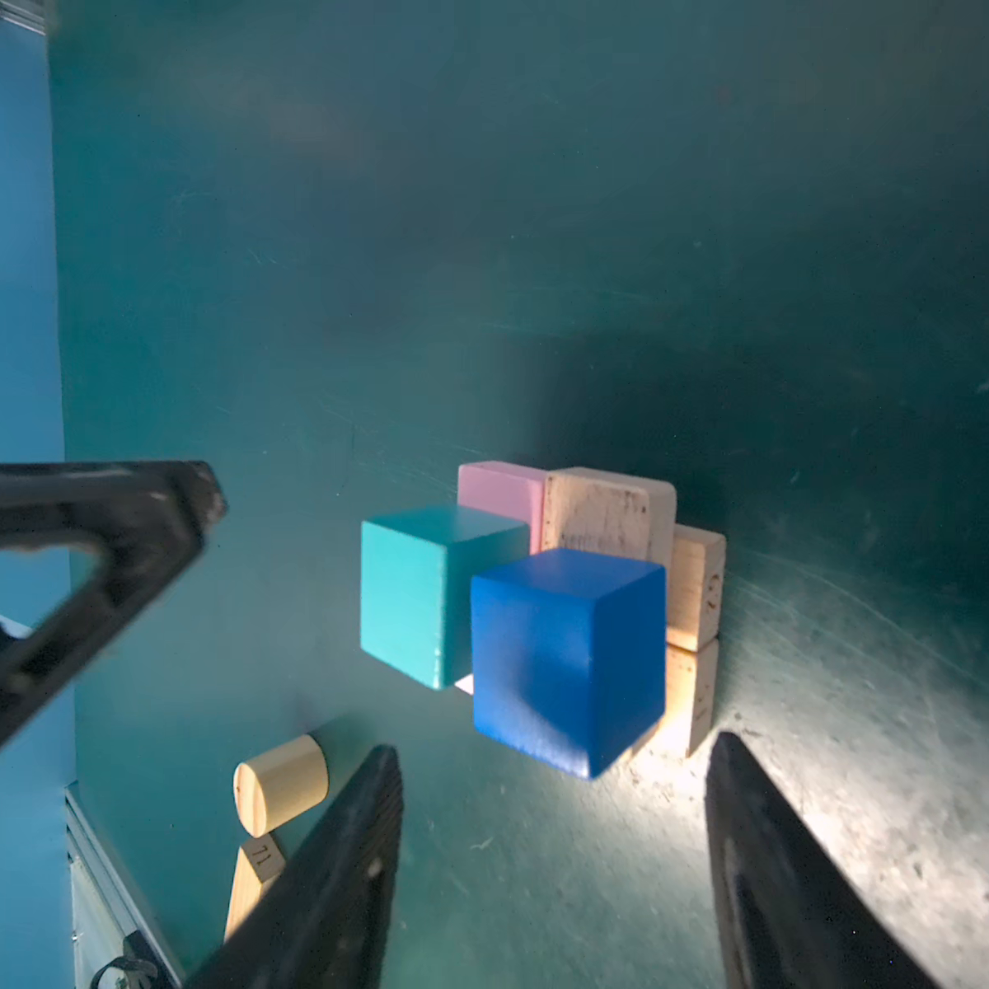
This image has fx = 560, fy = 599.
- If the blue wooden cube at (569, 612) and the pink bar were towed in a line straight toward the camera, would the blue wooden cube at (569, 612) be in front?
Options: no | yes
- yes
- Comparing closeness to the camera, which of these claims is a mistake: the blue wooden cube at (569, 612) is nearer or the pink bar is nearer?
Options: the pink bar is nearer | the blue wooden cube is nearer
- the pink bar is nearer
